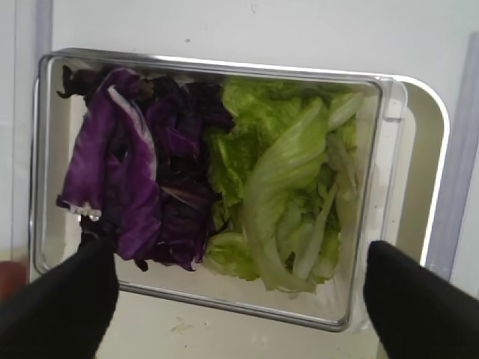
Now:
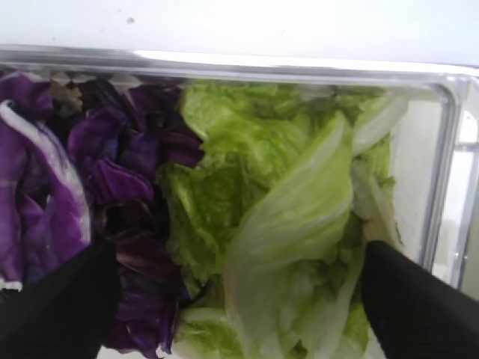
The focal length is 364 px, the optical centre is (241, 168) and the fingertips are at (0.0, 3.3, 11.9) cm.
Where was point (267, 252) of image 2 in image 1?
[271, 178]
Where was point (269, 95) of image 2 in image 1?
[278, 87]
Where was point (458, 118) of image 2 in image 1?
[386, 103]
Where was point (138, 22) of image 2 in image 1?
[193, 41]
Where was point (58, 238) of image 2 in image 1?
[132, 179]
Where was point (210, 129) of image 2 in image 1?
[240, 108]
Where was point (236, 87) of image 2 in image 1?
[256, 82]
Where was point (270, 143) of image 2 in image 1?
[277, 119]
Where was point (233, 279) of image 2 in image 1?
[249, 199]
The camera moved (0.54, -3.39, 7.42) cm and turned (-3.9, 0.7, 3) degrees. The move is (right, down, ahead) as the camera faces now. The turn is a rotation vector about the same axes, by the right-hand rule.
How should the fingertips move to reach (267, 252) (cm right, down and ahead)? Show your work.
Match in image 1: (271, 178)
Lens distortion: small
Without the rotation = (271, 178) rotated by (3.9, -0.7, -3) degrees = (266, 152)
Shift in y = 152 - 252 = -100 px
Pixels from centre = 152 - 168 = -16 px
Depth = (focal length * move down - pixels from centre * move ahead) / shift = (364 * (-3.39) - (-16) * 7.42) / (-100) = (-1233.96 - (-118.72)) / (-100) = -1115.24 / (-100) = 11.2 cm
Right of the camera = (x - centre x) * depth / focal length = (267 - 241) * 11.2 / 364 = 0.8 cm
Down from the camera = (y - centre y) * depth / focal length = (252 - 168) * 11.2 / 364 = 2.6 cm
Offset = (right, down, depth) - fingertips = (0.8, 2.6, 11.2) - (0.0, 3.3, 11.9) = (0.8, -0.7, -0.7) cm
Between the fingers? yes
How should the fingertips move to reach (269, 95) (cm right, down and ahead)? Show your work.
Match in image 1: (278, 87)
Lens distortion: small
Without the rotation = (278, 87) rotated by (3.9, -0.7, -3) degrees = (269, 59)
Shift in y = 59 - 95 = -36 px
Pixels from centre = 59 - 168 = -109 px
Depth = (focal length * move down - pixels from centre * move ahead) / shift = (364 * (-3.39) - (-109) * 7.42) / (-36) = (-1233.96 - (-808.78)) / (-36) = -425.18 / (-36) = 11.8 cm
Right of the camera = (x - centre x) * depth / focal length = (269 - 241) * 11.8 / 364 = 0.9 cm
Down from the camera = (y - centre y) * depth / focal length = (95 - 168) * 11.8 / 364 = -2.4 cm
Offset = (right, down, depth) - fingertips = (0.9, -2.4, 11.8) - (0.0, 3.3, 11.9) = (0.9, -5.7, -0.1) cm
Between the fingers? no
